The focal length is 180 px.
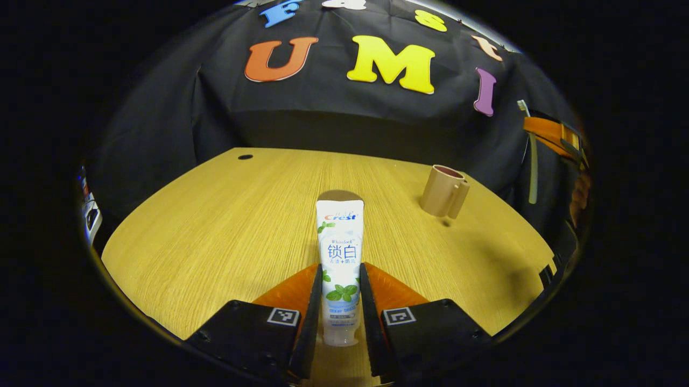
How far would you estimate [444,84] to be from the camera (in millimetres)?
461

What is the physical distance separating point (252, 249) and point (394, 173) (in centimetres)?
45.0

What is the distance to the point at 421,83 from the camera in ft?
1.545

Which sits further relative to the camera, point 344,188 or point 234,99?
point 234,99

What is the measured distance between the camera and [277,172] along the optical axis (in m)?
0.416

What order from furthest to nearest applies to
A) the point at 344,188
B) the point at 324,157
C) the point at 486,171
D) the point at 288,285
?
1. the point at 486,171
2. the point at 324,157
3. the point at 344,188
4. the point at 288,285

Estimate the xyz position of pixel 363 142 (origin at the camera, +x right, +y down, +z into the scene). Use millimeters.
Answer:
(87, -234, 613)

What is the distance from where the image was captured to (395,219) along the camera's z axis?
28.9 cm

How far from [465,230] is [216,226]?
17.59 inches

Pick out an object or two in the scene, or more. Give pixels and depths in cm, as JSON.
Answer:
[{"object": "soft white plastic toothpaste tube", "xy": [339, 258], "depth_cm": 12.8}, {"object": "side handle", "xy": [459, 200], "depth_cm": 24.9}]

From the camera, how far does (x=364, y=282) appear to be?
0.367 ft

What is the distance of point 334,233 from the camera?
0.422 feet

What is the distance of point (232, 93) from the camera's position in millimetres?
450

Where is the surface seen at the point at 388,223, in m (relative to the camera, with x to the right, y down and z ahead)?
(0.080, 0.050, 0.277)

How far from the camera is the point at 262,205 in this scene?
280 millimetres

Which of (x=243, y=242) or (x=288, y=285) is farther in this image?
(x=243, y=242)

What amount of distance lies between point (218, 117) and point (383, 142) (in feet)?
2.236

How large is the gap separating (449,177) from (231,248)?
365 millimetres
